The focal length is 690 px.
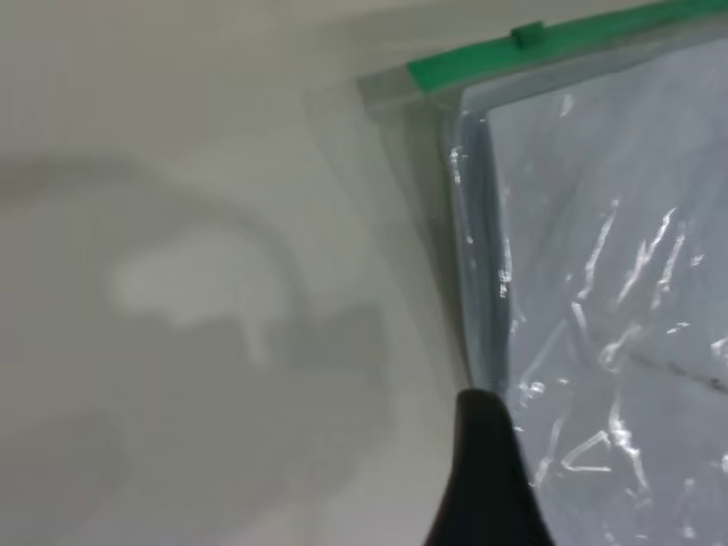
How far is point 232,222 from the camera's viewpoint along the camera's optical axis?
0.221m

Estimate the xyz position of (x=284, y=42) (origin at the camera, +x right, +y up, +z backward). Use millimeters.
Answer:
(-28, 78, -228)

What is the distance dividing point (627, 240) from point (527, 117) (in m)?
0.066

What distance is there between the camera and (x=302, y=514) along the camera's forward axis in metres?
0.230

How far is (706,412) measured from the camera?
307 millimetres

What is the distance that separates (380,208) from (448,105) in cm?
4.5

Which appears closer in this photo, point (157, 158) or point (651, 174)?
point (157, 158)

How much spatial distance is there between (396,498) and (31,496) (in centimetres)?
11.6

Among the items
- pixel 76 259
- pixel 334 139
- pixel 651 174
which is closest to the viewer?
pixel 76 259

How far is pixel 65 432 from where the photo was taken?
199 millimetres

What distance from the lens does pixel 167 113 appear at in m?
0.213

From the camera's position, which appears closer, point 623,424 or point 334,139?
point 334,139

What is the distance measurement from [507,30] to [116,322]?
178 millimetres

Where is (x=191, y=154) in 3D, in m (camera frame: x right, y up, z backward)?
(-0.055, 0.039, -0.215)

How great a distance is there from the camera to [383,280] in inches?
9.62

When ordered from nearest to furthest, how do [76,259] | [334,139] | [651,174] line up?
[76,259], [334,139], [651,174]

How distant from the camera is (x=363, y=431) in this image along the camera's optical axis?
241 millimetres

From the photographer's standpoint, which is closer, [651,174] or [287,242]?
[287,242]

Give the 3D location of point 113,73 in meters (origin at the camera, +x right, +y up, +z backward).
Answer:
(-0.076, 0.061, -0.206)

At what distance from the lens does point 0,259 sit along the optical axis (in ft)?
0.632

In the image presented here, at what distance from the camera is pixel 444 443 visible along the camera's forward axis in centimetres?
25.8

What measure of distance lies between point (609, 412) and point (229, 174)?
0.177 m

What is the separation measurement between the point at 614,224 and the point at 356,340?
0.115m
